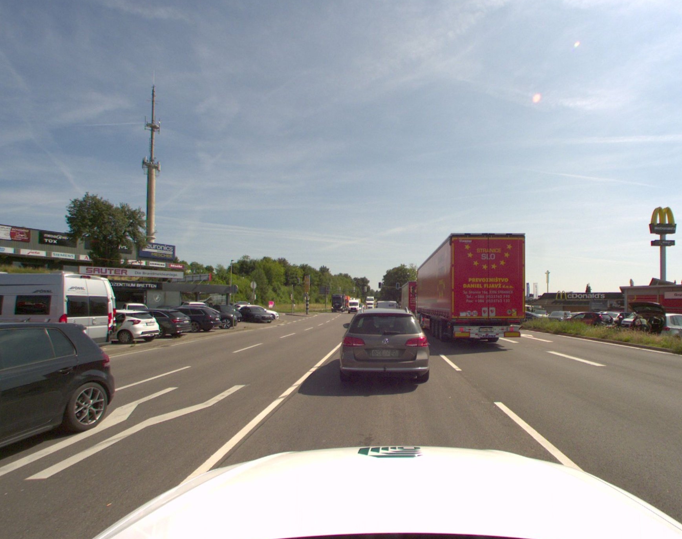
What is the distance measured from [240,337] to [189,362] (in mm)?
8321

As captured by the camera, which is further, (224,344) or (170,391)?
(224,344)

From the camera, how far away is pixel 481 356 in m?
10.6

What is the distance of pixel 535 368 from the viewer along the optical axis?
27.7ft

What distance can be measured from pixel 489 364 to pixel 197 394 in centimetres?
666

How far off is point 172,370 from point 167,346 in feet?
21.9

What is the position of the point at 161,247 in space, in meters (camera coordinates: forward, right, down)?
(84.38, -36.54, -4.19)

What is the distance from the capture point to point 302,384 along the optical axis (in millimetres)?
7258

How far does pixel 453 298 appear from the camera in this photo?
1258 centimetres

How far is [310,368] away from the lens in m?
9.17

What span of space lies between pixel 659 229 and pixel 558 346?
41.3 metres

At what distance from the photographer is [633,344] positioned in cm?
1235

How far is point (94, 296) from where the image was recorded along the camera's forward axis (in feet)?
45.2

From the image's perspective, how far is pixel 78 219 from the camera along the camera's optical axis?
56332mm

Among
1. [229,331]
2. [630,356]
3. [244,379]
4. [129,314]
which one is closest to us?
[244,379]

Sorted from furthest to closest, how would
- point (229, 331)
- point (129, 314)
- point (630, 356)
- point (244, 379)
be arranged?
point (229, 331) > point (129, 314) > point (630, 356) > point (244, 379)

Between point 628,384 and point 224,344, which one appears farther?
point 224,344

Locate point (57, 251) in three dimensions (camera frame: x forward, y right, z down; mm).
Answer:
(71815, -47864, -2586)

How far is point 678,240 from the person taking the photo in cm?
4065

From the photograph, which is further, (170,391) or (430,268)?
(430,268)

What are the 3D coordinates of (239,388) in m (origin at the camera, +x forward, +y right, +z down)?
(7.19, -1.84, 2.21)

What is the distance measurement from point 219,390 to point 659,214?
173 ft

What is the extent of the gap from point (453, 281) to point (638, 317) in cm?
947
